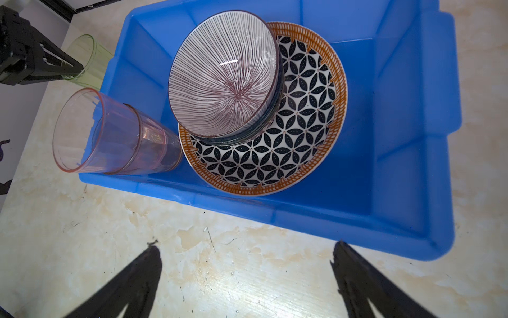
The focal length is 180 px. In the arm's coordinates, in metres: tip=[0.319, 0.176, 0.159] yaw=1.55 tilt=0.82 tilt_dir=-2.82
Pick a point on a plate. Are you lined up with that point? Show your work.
Plate: at (256, 168)
Going straight down, the gripper lands at: (283, 227)
Offset right in the picture ≈ -0.022 m
Offset up in the picture ≈ 0.066 m
Picture right, in the arm's axes = (cos(yaw), sin(yaw)) = (cos(1.55), sin(1.55)) = (0.021, 1.000)
Picture up, in the arm's axes = (-sin(yaw), cos(yaw)) = (-1.000, 0.021)
Move = offset right × picture right + offset up × picture up = -0.022 × (0.021, 1.000) + 0.066 × (-1.000, 0.021) = (-0.066, -0.021) m
Target = tip + move = (0.319, 0.176) + (-0.066, -0.021) = (0.253, 0.155) m
Distance to move = √((-0.066)² + (-0.021)²) = 0.069 m
Lined up (within 0.02 m)? 0.069 ≥ 0.02, so no
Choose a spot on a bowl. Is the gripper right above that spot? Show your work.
Bowl: at (226, 78)
Going straight down, the gripper lands at: (283, 227)
Offset right in the picture ≈ -0.043 m
Offset up in the picture ≈ 0.156 m
Picture right, in the arm's axes = (cos(yaw), sin(yaw)) = (cos(1.55), sin(1.55)) = (0.021, 1.000)
Picture up, in the arm's axes = (-sin(yaw), cos(yaw)) = (-1.000, 0.021)
Move = offset right × picture right + offset up × picture up = -0.043 × (0.021, 1.000) + 0.156 × (-1.000, 0.021) = (-0.157, -0.040) m
Target = tip + move = (0.319, 0.176) + (-0.157, -0.040) = (0.162, 0.136) m
Distance to move = √((-0.157)² + (-0.040)²) = 0.162 m
Lined up (within 0.02 m)? 0.162 ≥ 0.02, so no
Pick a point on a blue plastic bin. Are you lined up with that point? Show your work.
Blue plastic bin: at (374, 198)
Going straight down, the gripper lands at: (283, 227)
Offset right in the picture ≈ 0.102 m
Offset up in the picture ≈ 0.031 m
Picture right, in the arm's axes = (cos(yaw), sin(yaw)) = (cos(1.55), sin(1.55)) = (0.021, 1.000)
Picture up, in the arm's axes = (-sin(yaw), cos(yaw)) = (-1.000, 0.021)
Move = offset right × picture right + offset up × picture up = 0.102 × (0.021, 1.000) + 0.031 × (-1.000, 0.021) = (-0.029, 0.103) m
Target = tip + move = (0.319, 0.176) + (-0.029, 0.103) = (0.290, 0.279) m
Distance to move = √((-0.029)² + 0.103²) = 0.107 m
Lined up (within 0.02 m)? 0.107 ≥ 0.02, so no
